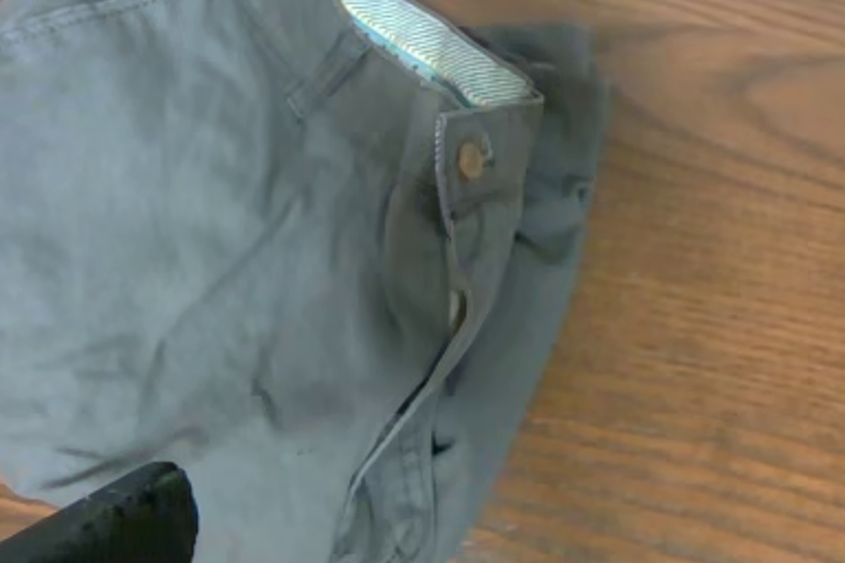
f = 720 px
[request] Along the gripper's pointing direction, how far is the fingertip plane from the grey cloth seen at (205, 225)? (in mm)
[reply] Around 187 millimeters.
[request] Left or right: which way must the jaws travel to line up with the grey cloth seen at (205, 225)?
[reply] Left.
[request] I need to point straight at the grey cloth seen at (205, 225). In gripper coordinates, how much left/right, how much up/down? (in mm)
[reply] Left: 129 millimeters and down: 45 millimeters.
